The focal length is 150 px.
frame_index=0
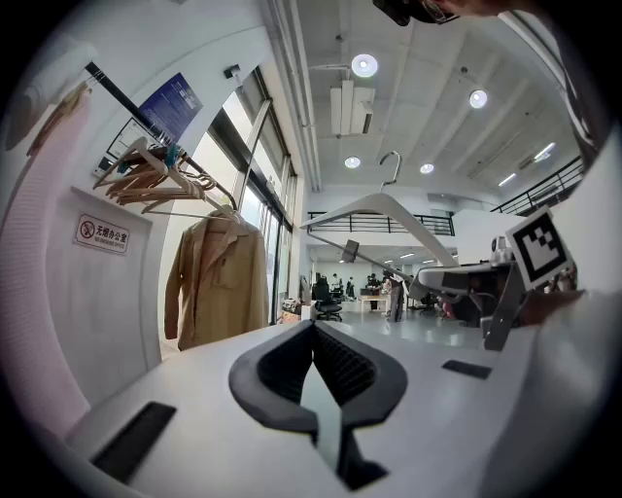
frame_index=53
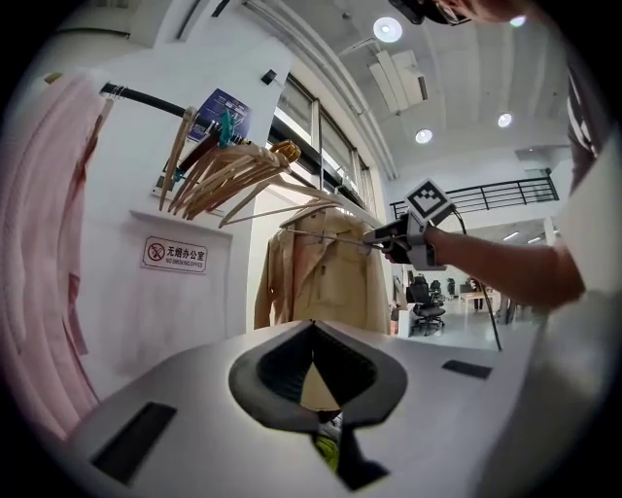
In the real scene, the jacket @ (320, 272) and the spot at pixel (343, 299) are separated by 0.11 m, point to point.
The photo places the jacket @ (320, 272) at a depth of 0.48 m.
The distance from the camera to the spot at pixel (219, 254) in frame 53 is 0.58 m.
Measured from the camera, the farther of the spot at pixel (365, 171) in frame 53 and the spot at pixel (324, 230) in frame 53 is the spot at pixel (365, 171) in frame 53.
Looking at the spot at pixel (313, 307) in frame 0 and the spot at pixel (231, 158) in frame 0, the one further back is the spot at pixel (313, 307) in frame 0.
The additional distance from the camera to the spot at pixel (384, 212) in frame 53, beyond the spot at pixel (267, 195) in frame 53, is 2.31 m.
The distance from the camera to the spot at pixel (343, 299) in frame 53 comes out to 0.43 m.
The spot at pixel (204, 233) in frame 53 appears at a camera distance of 0.54 m.
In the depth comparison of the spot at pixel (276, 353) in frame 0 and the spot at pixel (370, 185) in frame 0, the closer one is the spot at pixel (276, 353) in frame 0.
